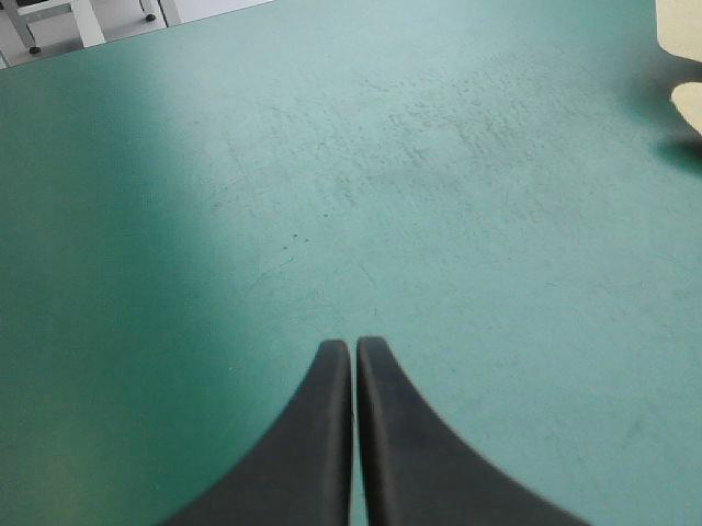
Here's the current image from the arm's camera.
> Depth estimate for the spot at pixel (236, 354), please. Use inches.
Around 13.3 in
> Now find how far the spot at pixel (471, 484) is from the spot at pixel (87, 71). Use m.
Around 0.684 m
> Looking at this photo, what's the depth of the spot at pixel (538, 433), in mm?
Around 287 mm
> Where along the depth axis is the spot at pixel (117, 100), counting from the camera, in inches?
Around 22.8 in
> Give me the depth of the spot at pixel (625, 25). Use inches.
Around 23.1 in
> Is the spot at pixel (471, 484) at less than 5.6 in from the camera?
Yes
